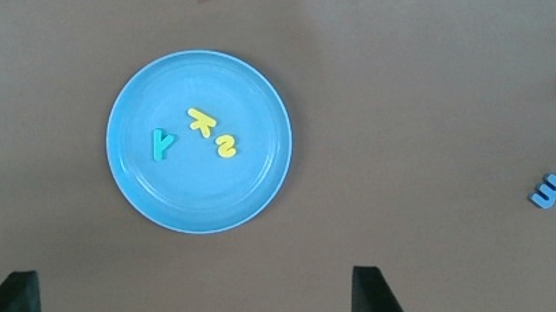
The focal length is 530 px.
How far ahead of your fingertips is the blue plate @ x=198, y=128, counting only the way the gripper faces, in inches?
About 16.2 in.
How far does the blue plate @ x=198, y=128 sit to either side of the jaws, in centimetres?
2.7 cm left.
